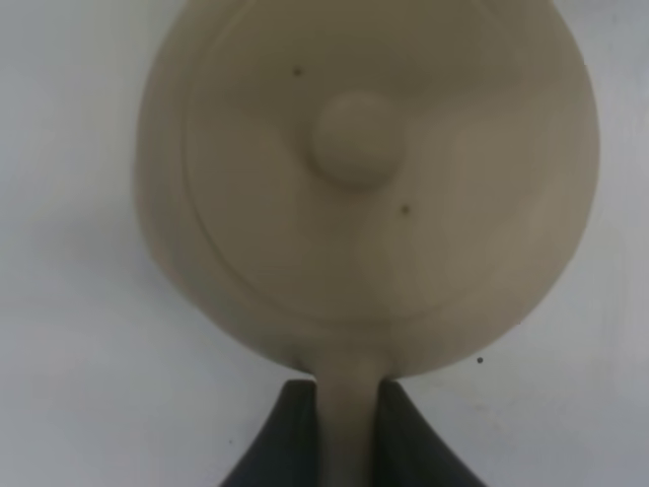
How far does the spot at (82, 192) lie from the point of view of this shot?
(a) 244 mm (b) 490 mm
(a) 244 mm
What's the camera's distance to the spot at (58, 101)?
(a) 239 mm (b) 120 mm
(a) 239 mm
how much behind the spot at (133, 30) is the spot at (152, 436)
(a) 52 mm (b) 34 mm
(b) 34 mm
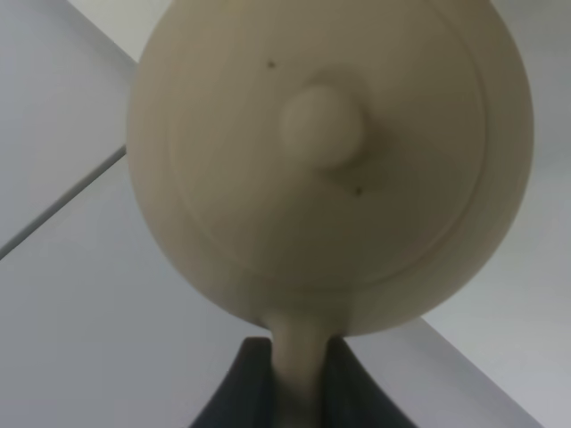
How far does the spot at (202, 317) lie from the point of view of this shot?
(a) 462 mm (b) 317 mm (c) 673 mm
(b) 317 mm
What's the camera's distance to the spot at (132, 298)?
(a) 195 mm (b) 312 mm (c) 498 mm (d) 795 mm
(b) 312 mm
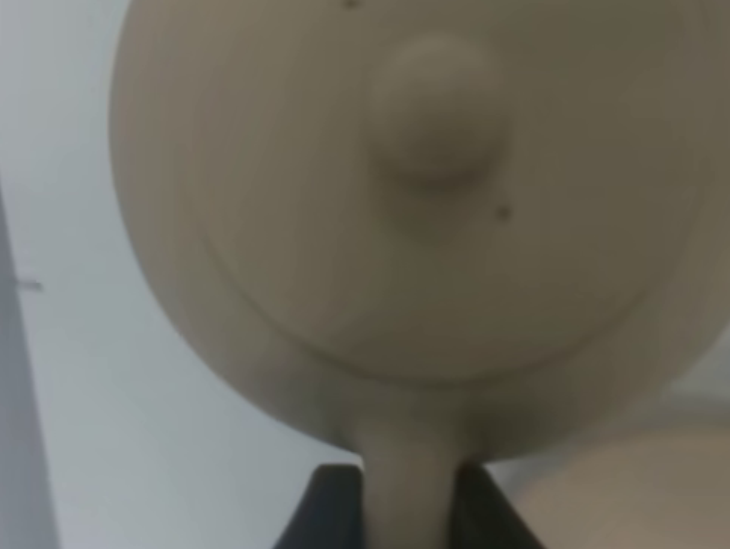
How far does the spot at (611, 505) lie from the point of view of this shot?
(a) 228 mm (b) 1799 mm (c) 454 mm (d) 903 mm
(a) 228 mm
What's the camera's distance to the spot at (686, 442)?
(a) 77 mm (b) 132 mm (c) 225 mm
(c) 225 mm
